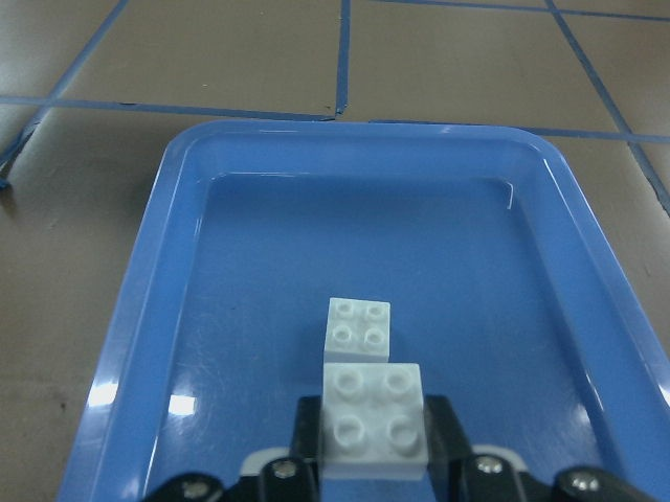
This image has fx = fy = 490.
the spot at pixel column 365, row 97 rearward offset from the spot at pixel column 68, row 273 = 136 millimetres
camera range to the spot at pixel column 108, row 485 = 198 millimetres
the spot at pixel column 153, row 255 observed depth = 264 millimetres
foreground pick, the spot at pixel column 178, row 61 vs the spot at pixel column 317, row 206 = The spot at pixel column 317, row 206
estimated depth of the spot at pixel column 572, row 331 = 270 millimetres
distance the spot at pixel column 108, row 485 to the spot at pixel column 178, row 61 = 372 millimetres
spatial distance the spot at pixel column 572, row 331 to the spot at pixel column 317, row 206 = 173 millimetres
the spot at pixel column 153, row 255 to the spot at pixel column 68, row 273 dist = 64 millimetres
